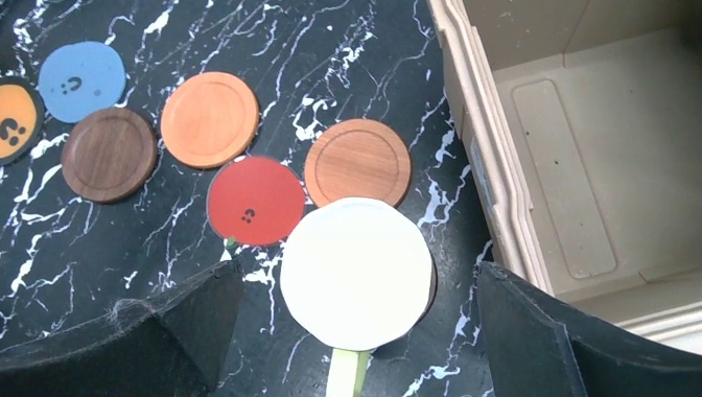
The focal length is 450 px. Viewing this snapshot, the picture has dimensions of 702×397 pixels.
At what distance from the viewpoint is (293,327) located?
14.24 inches

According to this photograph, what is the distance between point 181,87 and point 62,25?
6.23 inches

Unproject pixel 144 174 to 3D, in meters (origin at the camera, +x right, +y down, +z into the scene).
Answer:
(-0.181, -0.020, 0.411)

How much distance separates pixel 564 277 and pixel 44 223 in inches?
17.68

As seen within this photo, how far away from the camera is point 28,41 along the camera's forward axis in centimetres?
47.5

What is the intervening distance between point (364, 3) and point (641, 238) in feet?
1.016

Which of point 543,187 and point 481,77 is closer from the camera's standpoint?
point 481,77

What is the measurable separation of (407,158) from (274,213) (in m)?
0.121

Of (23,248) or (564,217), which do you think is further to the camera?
(23,248)

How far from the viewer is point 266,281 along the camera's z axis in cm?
37.5

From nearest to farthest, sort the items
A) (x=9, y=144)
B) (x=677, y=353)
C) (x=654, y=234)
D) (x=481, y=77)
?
(x=677, y=353) < (x=481, y=77) < (x=654, y=234) < (x=9, y=144)

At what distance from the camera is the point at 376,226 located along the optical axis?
0.812ft

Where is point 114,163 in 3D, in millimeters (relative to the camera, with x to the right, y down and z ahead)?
(-210, -31, 418)

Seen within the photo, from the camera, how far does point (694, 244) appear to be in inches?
12.55

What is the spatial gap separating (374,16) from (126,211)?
11.10 inches

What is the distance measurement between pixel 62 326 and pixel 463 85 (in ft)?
1.276

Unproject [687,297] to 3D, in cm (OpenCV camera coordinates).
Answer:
(15.2, 4.4, 19.1)

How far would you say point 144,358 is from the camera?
0.088 metres

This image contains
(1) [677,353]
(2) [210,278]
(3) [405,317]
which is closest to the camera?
(1) [677,353]

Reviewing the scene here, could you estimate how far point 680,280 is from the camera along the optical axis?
27.1 centimetres

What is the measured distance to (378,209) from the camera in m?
0.249

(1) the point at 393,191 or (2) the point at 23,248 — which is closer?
(1) the point at 393,191

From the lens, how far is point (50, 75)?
0.459 meters
